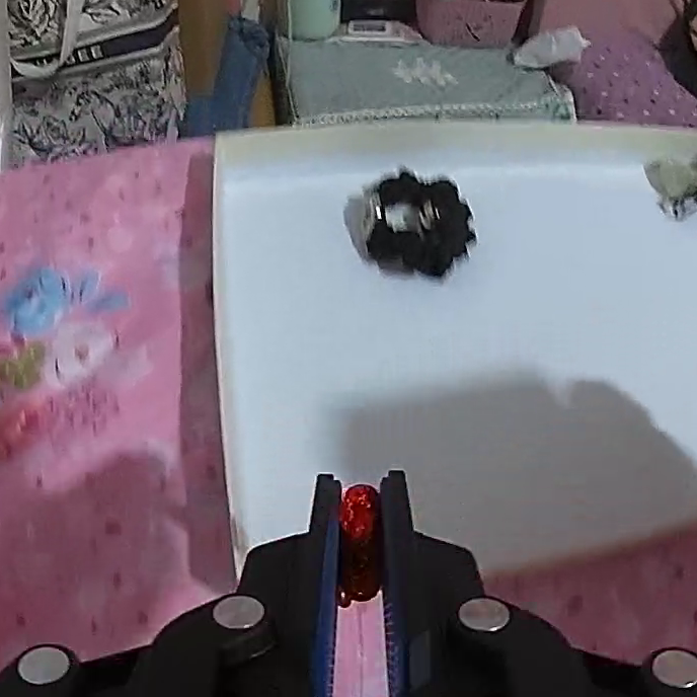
1. Considering only horizontal position, should the white tray located at <598, 382> be moved right or left to be centred in the frame?
Left
2. Based on the image, is the black scrunchie more than 4 cm across? (yes/no)
Yes
3. Which vertical direction in the image is the black scrunchie from the white tray located at <598, 382>? Answer up or down.
Up
4. In comparison with the white tray located at <598, 382>, is the black scrunchie positioned left or right in the photo?
Left
